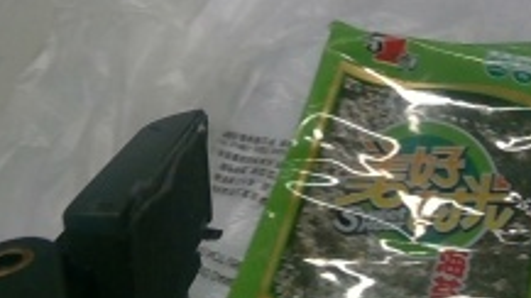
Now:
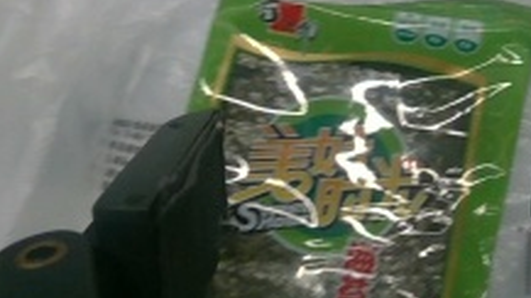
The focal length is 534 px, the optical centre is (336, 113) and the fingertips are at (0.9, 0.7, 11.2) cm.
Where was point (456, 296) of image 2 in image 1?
out of view
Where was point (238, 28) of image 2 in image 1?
[347, 56]
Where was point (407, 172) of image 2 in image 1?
[495, 189]
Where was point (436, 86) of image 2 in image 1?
[521, 116]
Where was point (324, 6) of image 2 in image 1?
[423, 41]
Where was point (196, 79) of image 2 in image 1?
[304, 98]
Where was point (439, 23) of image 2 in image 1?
[527, 62]
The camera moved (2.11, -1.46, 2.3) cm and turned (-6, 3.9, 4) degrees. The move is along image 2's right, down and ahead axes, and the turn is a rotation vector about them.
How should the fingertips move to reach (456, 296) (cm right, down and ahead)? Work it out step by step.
In image 1: out of view, so can't triangulate
Depth by eye ≈ 14.7 cm
Right of the camera = (x − centre x) × depth ÷ focal length = (456 − 336) × 14.7 ÷ 534 = 3.3 cm
Down from the camera = (y − centre y) × depth ÷ focal length = (296 − 113) × 14.7 ÷ 534 = 5.0 cm
Offset = (right, down, depth) − fingertips = (3.3, 5.0, 14.7) − (0.9, 0.7, 11.2) = (2.4, 4.3, 3.5) cm
Between the fingers? no
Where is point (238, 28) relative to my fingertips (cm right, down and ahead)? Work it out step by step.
In image 1: (347, 56)
Lens distortion: small
Without the rotation = (347, 56) rotated by (6, -3.9, -4) degrees = (304, -1)
Disparity in x = 304 − 238 = 66 px
Pixels from centre = 304 − 336 = -32 px
Depth = (focal length × move right − pixels from centre × move ahead) ÷ disparity = (534 × 2.11 − (-32) × 2.3) ÷ 66 = (1126.74 − (-73.6)) ÷ 66 = 1200.34 ÷ 66 = 18.2 cm
Right of the camera = (x − centre x) × depth ÷ focal length = (238 − 336) × 18.2 ÷ 534 = -3.3 cm
Down from the camera = (y − centre y) × depth ÷ focal length = (28 − 113) × 18.2 ÷ 534 = -2.9 cm
Offset = (right, down, depth) − fingertips = (-3.3, -2.9, 18.2) − (0.9, 0.7, 11.2) = (-4.2, -3.6, 7.0) cm
Between the fingers? no
